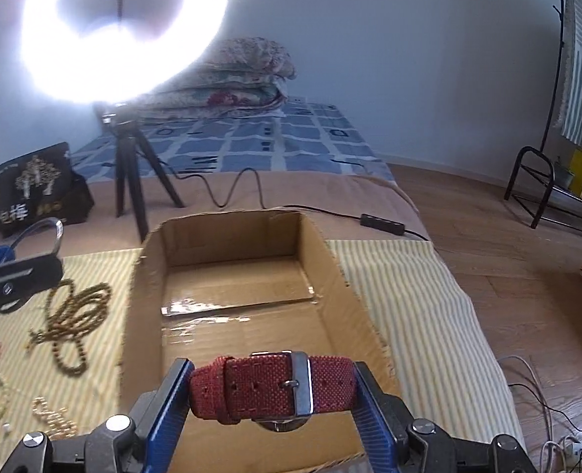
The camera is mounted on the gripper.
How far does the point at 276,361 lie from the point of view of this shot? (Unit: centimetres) 8.3 cm
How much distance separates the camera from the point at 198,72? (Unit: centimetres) 98.8 cm
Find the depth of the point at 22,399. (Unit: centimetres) 17.5 cm
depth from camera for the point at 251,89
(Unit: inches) 41.7 in
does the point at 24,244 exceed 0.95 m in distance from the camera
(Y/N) N
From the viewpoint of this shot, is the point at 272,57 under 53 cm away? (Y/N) N
